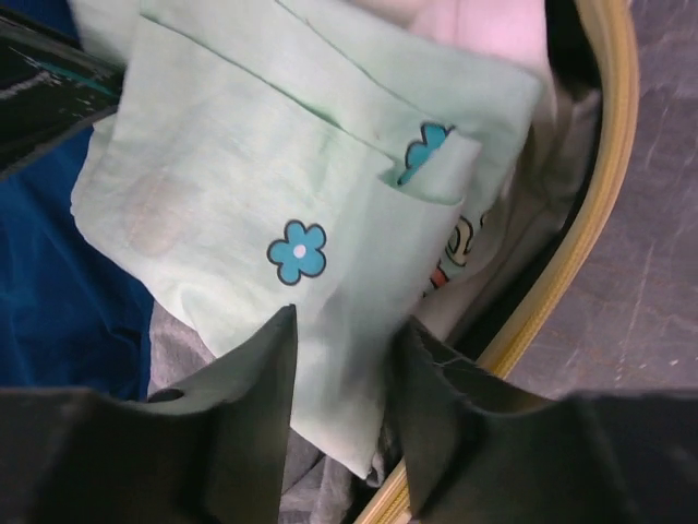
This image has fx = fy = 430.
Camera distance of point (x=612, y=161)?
Relative to the camera, point (x=612, y=161) sits at a depth of 103 mm.
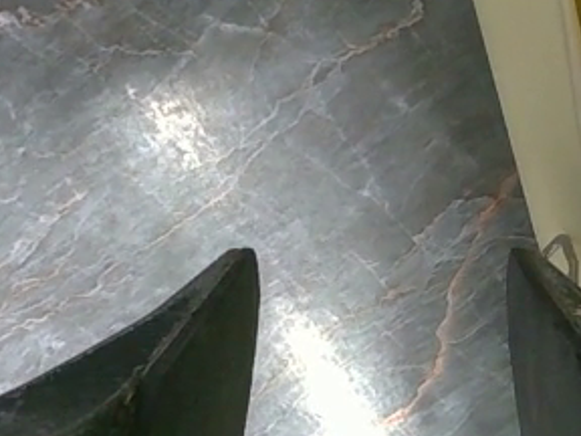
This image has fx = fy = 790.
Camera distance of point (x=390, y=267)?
Relative to the camera, point (x=390, y=267) sits at a depth of 235 mm.
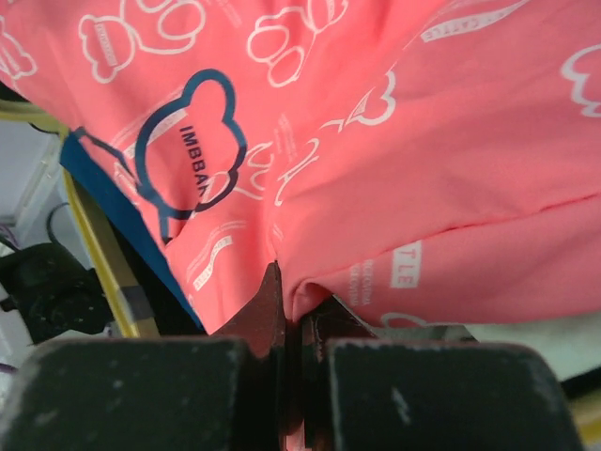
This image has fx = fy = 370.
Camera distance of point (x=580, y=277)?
Relative to the camera, point (x=580, y=277) sits at a depth of 103 mm.
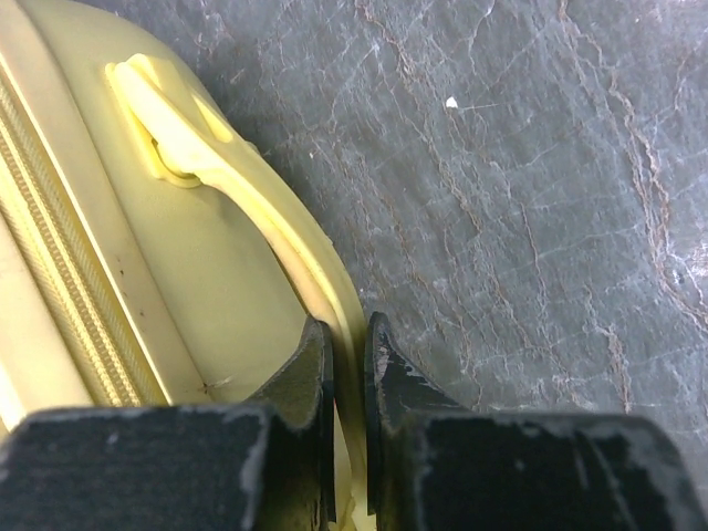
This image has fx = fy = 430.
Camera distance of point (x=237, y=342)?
Relative to the camera, point (x=237, y=342) sits at a depth of 148 mm.
